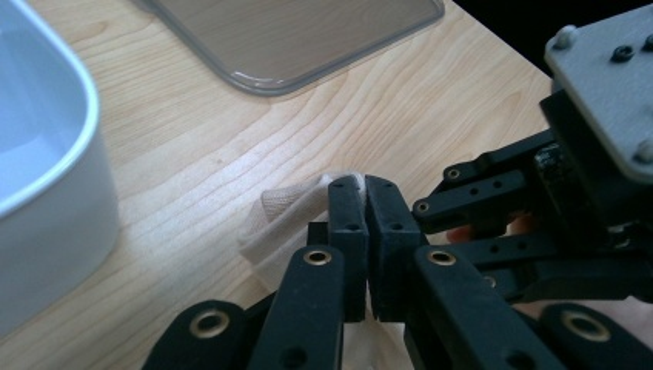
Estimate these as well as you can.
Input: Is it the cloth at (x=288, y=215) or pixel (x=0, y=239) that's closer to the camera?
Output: pixel (x=0, y=239)
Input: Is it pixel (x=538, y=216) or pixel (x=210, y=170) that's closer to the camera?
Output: pixel (x=538, y=216)
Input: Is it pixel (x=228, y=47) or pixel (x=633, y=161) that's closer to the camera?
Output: pixel (x=633, y=161)
